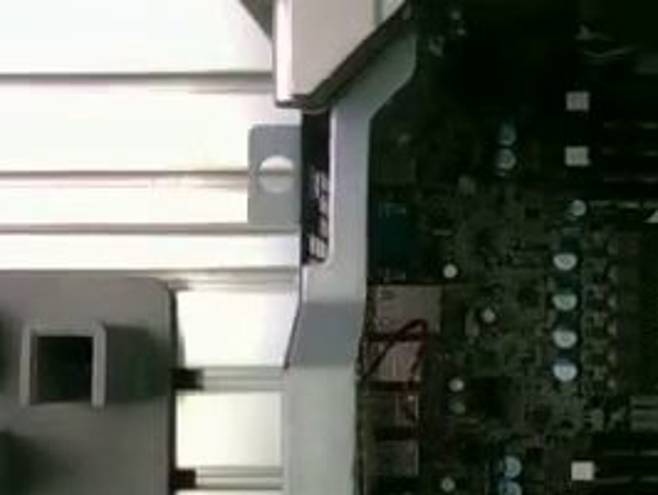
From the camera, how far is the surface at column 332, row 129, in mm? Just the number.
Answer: 245
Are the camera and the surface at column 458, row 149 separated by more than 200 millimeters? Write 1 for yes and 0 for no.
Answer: 1
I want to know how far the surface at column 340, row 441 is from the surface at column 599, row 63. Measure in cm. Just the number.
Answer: 20.0
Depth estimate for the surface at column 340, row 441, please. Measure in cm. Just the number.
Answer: 22.1
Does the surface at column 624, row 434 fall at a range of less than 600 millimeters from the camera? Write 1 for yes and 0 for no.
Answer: 1
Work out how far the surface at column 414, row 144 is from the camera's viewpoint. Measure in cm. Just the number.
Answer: 37.9
